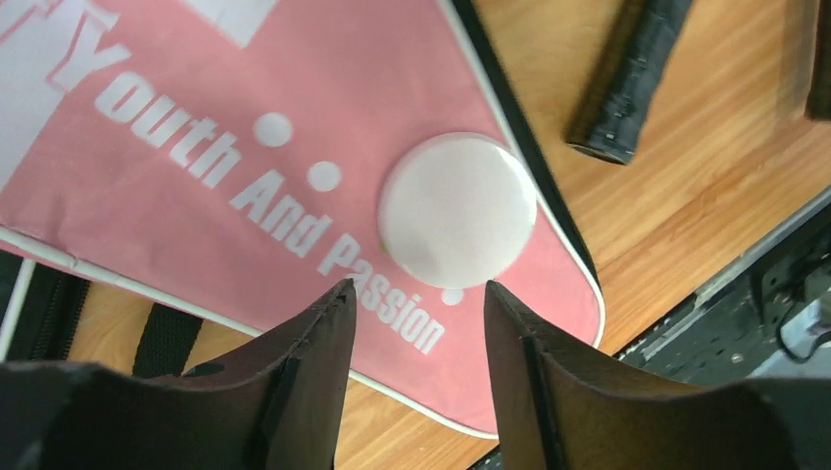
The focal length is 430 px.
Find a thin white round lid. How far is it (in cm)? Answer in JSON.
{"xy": [457, 211], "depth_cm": 17.2}
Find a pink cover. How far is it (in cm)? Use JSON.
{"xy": [212, 119], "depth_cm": 12.8}
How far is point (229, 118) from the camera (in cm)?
13.0
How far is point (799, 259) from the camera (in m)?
0.305
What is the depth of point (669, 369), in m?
0.299
